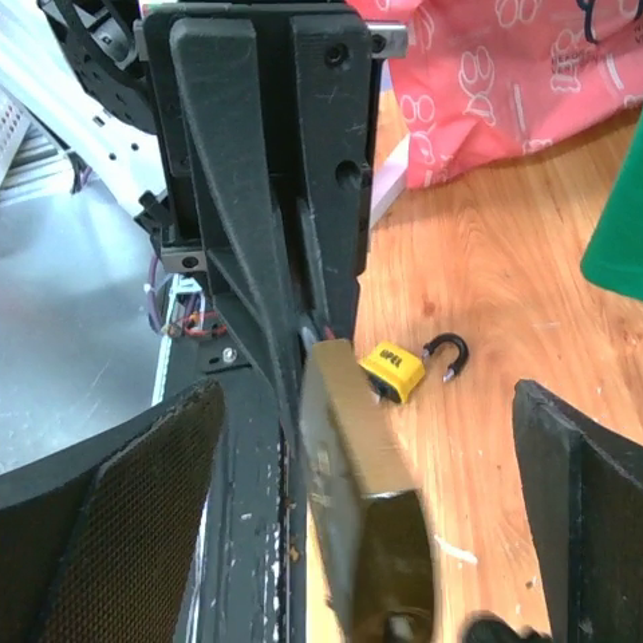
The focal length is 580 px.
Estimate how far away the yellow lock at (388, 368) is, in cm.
48.7
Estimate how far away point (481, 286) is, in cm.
51.9
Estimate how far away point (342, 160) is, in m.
0.168
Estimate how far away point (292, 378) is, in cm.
16.4
